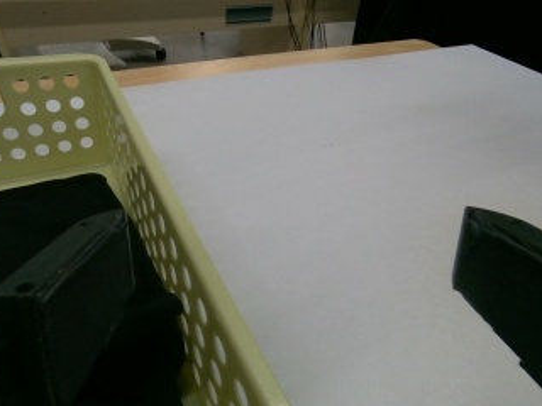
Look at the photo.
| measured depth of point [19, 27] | 43.8 inches |
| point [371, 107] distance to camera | 16.2 inches |
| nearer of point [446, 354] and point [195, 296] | Point [195, 296] |
